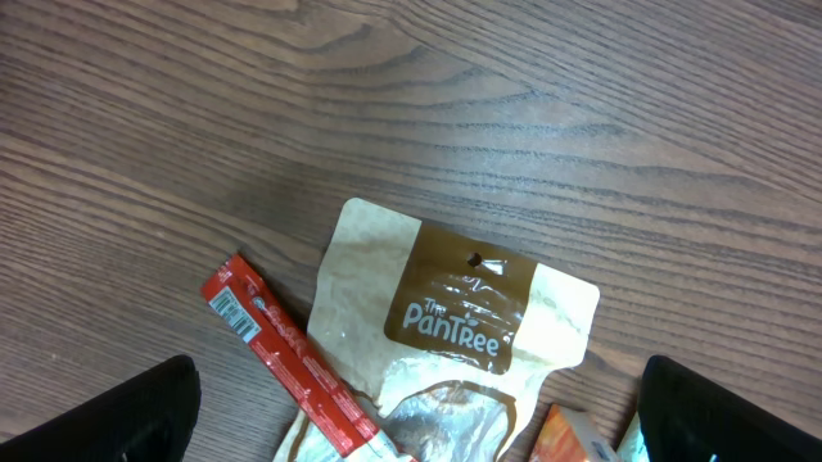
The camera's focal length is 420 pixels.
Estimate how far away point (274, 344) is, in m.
0.229
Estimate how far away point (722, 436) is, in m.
0.065
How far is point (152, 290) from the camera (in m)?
0.239
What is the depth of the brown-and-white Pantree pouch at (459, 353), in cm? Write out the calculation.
True size ≈ 13.7 cm
Opposite edges: (314, 304), (543, 382)
Size in the image = √((543 - 314)² + (382 - 304)²) = 242 px
Depth = focal length · true size / size in the image = 420 · 13.7 / 242 = 23.8 cm
